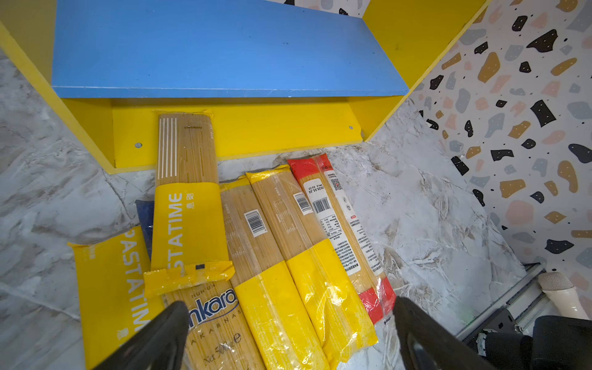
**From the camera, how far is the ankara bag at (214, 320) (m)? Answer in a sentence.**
From the viewpoint of this photo, the ankara bag at (214, 320) is 0.249 m away.

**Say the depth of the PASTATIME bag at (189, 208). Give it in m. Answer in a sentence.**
From the lens, the PASTATIME bag at (189, 208) is about 0.271 m away.

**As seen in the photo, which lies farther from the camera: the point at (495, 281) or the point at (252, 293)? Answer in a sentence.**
Comparing the point at (252, 293) and the point at (495, 281), the more distant object is the point at (495, 281).

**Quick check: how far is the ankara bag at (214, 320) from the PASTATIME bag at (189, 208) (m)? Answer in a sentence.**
The 3D distance between the ankara bag at (214, 320) and the PASTATIME bag at (189, 208) comes to 0.132 m.

